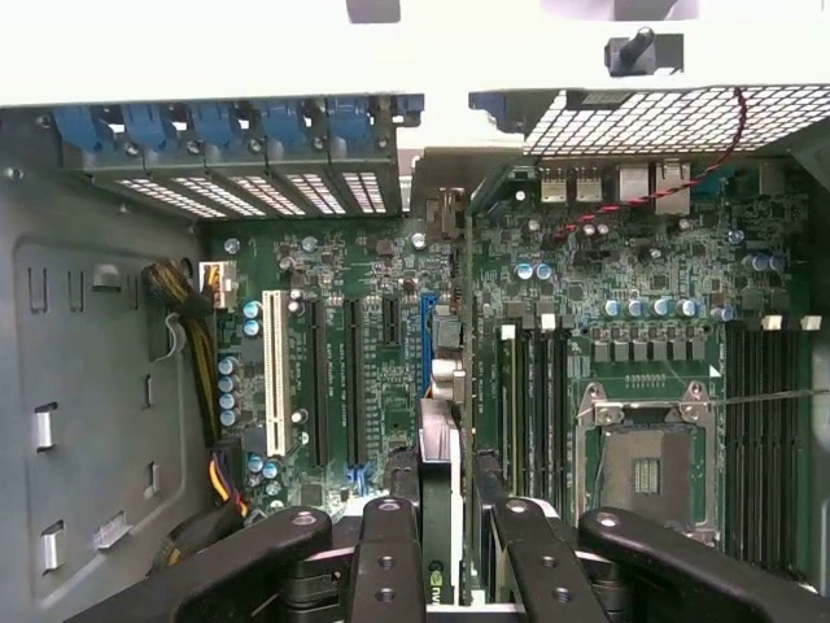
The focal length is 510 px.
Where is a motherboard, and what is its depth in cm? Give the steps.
Location: (615, 338)
Edge pixels: (218, 362), (808, 362)
Span in the image = 808 - 218 = 590 px
Physical span: about 31.8 cm
Distance = focal length * physical span / span in the image = 510 * 31.8 / 590 = 27.5 cm
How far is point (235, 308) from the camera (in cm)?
27.4
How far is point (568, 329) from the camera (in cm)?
25.7
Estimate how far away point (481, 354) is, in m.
0.275
